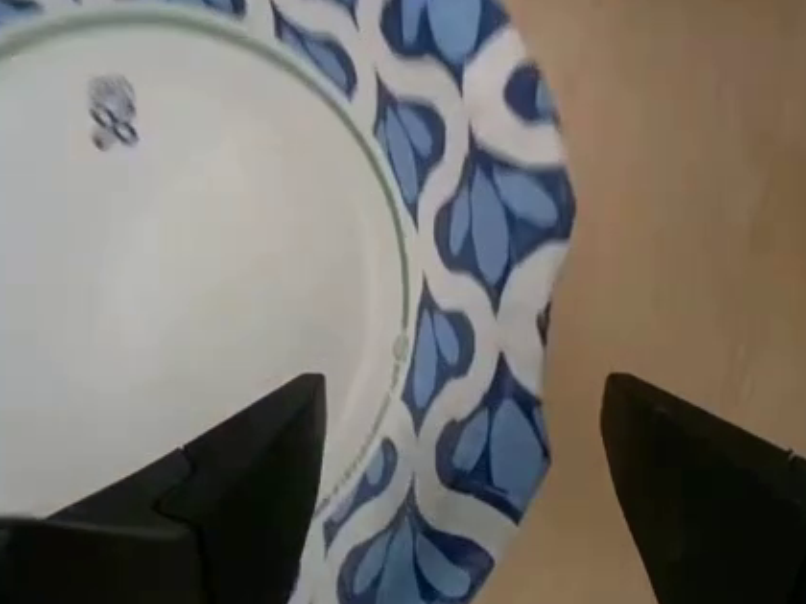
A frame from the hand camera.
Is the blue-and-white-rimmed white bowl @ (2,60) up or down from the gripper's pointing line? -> You'd move up.
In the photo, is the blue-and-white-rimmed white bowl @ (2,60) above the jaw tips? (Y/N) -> Y.
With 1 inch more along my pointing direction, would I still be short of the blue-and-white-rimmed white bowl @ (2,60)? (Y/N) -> Y
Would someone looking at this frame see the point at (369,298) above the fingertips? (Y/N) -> Y.
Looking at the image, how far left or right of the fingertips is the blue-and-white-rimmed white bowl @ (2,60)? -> Looks like 103 millimetres to the left.
